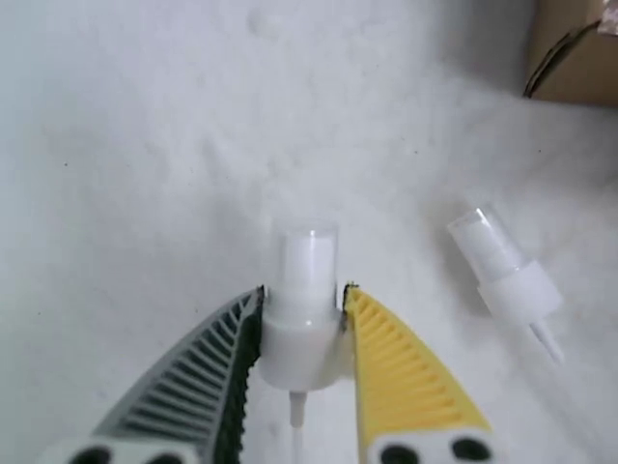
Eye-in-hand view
distance from the surface at (348, 143) to the surface at (346, 276) is roughly fifty-five millimetres
The direct distance between the surface at (450, 111) and the surface at (314, 343) works out to one hundred eleven millimetres.
From the surface at (179, 123) to the surface at (305, 258) it is one hundred eleven millimetres.
